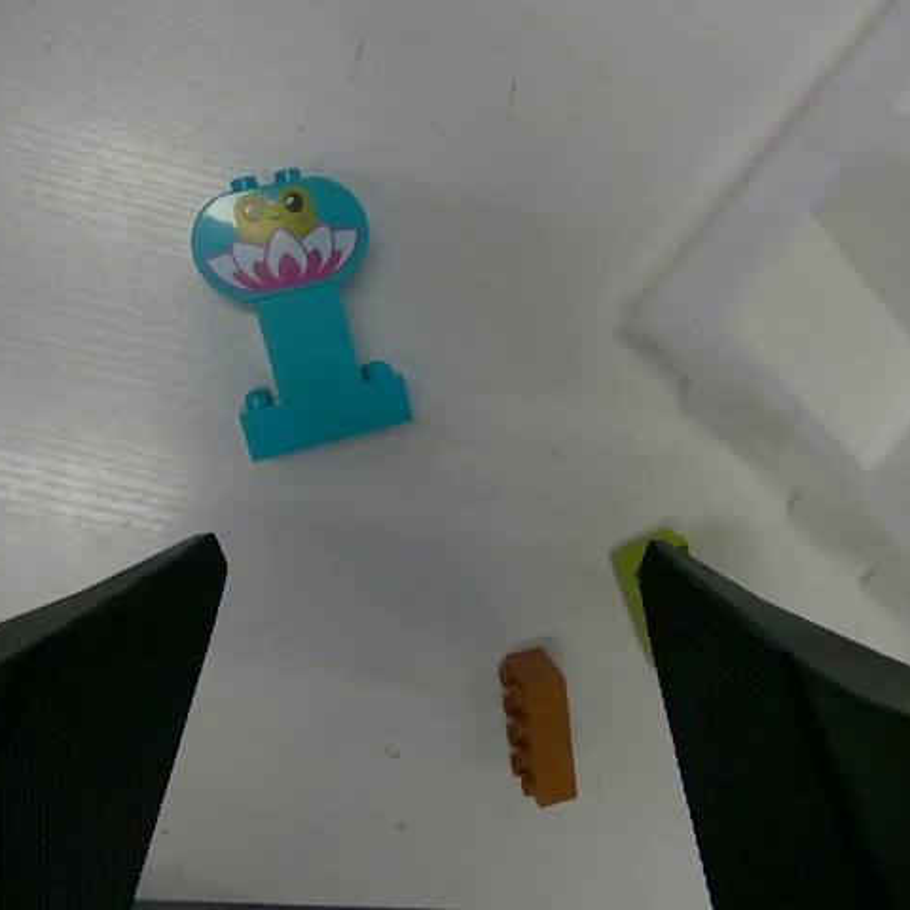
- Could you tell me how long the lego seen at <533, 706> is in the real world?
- roughly 6.9cm
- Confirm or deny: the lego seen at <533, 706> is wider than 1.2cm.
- yes
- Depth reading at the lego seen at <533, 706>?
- roughly 32.9cm
